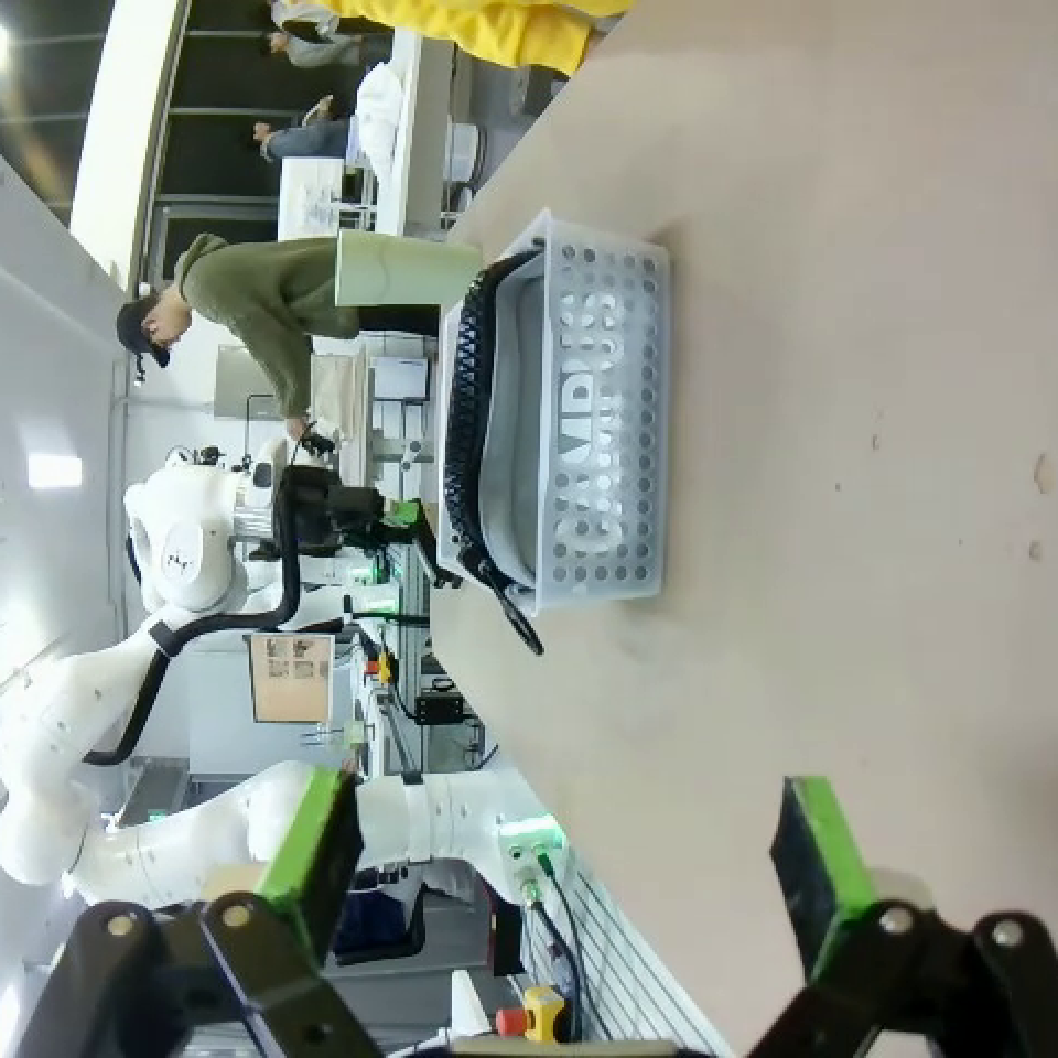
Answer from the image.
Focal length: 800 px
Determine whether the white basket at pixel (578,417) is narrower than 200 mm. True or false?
true
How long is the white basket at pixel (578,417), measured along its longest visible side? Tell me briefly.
close to 201 mm
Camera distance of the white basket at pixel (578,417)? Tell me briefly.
Maybe 426 mm.
